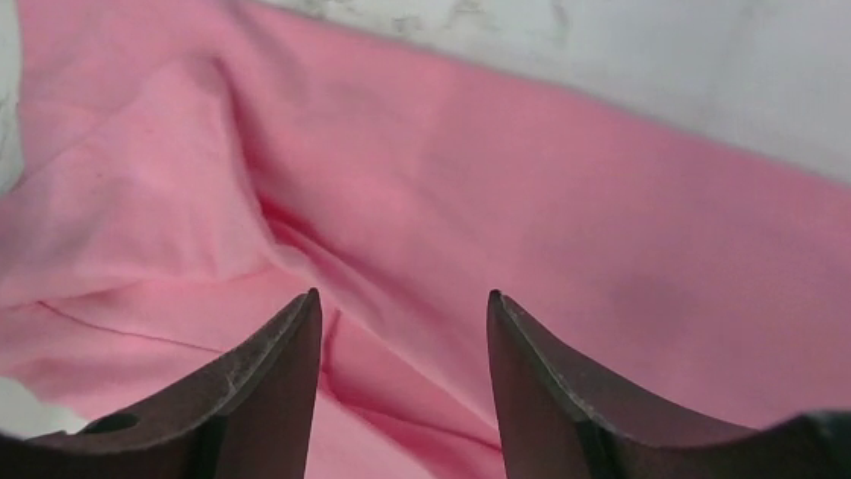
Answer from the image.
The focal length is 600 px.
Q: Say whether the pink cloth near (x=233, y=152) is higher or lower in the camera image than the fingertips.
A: higher
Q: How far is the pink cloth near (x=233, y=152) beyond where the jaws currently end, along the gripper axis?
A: 11.2 centimetres
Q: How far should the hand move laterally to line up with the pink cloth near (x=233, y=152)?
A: left 7.5 centimetres
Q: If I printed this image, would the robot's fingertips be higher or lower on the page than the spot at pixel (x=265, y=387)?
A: higher
